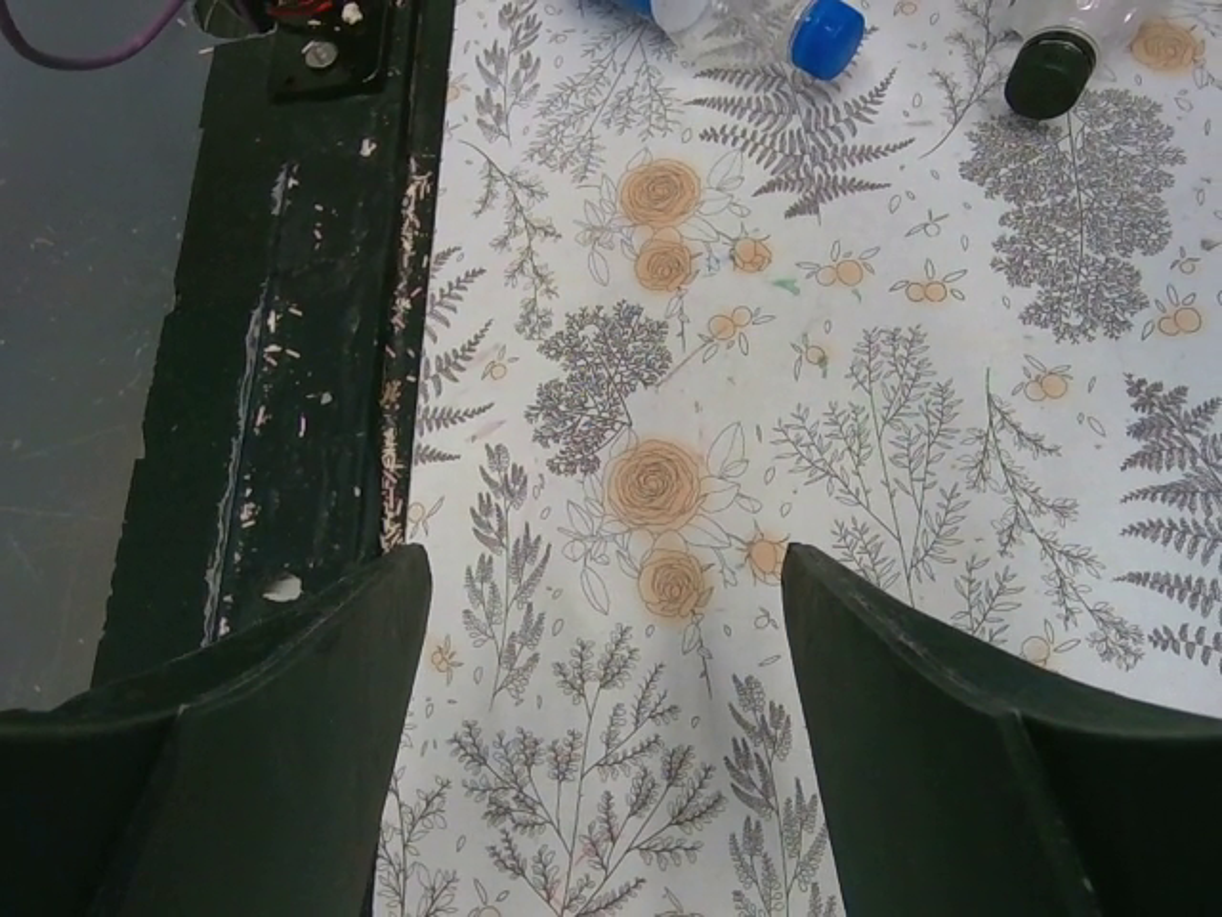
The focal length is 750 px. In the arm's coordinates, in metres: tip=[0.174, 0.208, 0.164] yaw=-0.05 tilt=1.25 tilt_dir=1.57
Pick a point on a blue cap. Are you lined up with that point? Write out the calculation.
Blue cap: at (829, 33)
Spot straight below the gripper: (667, 657)
Offset right in the image ~ 0.081 m
Offset up in the image ~ 0.253 m
Image right, in the arm's axes = (cos(yaw), sin(yaw)) = (cos(-0.05), sin(-0.05)) = (0.999, -0.050)
Image up, in the arm's axes = (-sin(yaw), cos(yaw)) = (0.050, 0.999)
Move = offset right * image right + offset up * image up = 0.081 * (0.999, -0.050) + 0.253 * (0.050, 0.999) = (0.094, 0.249) m
Goal = tip + move = (0.174, 0.208) + (0.094, 0.249) = (0.268, 0.457) m
Distance to move = sqrt(0.094**2 + 0.249**2) = 0.266 m
Lined up (within 0.02 m)? 0.266 >= 0.02, so no
